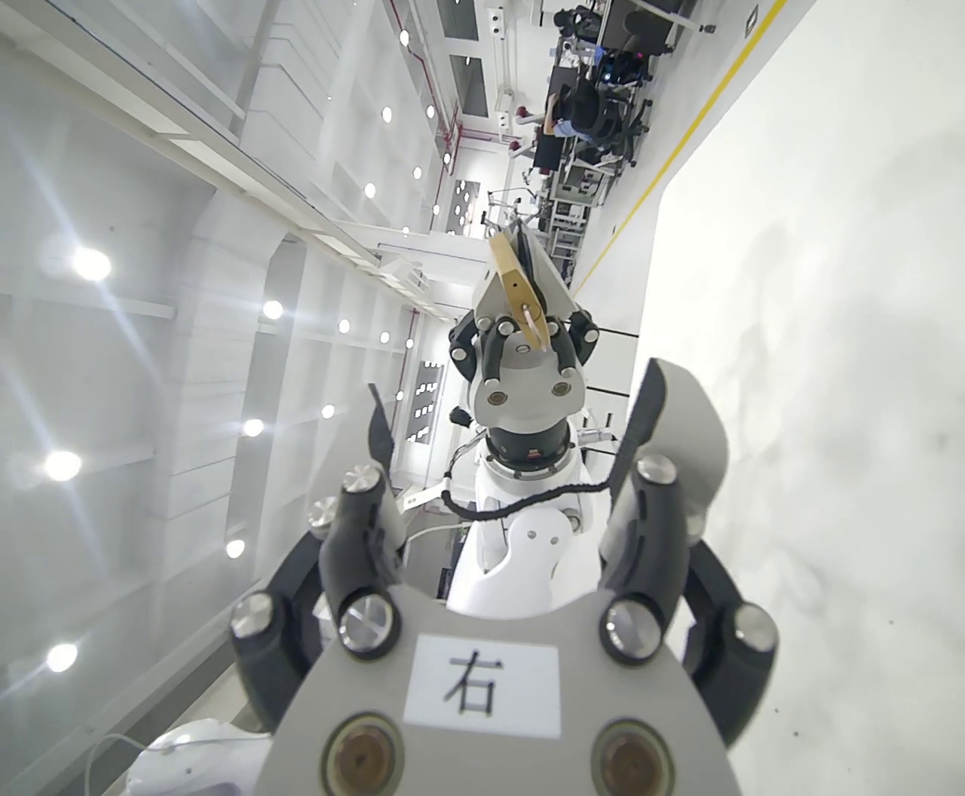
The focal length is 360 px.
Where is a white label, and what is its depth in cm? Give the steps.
Location: (464, 684)
Opposite edges: (410, 679), (559, 693)
Span in pixels = √((559 - 410)² + (693 - 679)²) = 150 px
Real span ≈ 2.4 cm
Depth = focal length · real span / span in pixels = 360 · 2.4 / 150 = 5.8 cm
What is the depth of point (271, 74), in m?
3.692
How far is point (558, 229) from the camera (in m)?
6.583
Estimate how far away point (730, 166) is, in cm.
39.2
